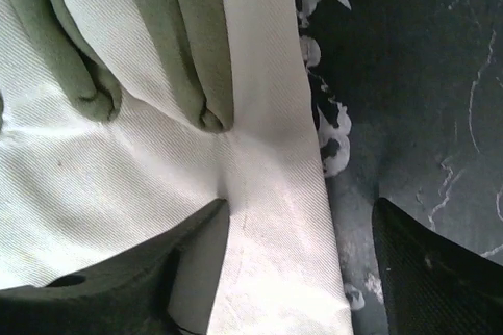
[request] Right or left: which way to slide the gripper toward the fabric at pixel (81, 188)?
A. right
B. left
[reply] B
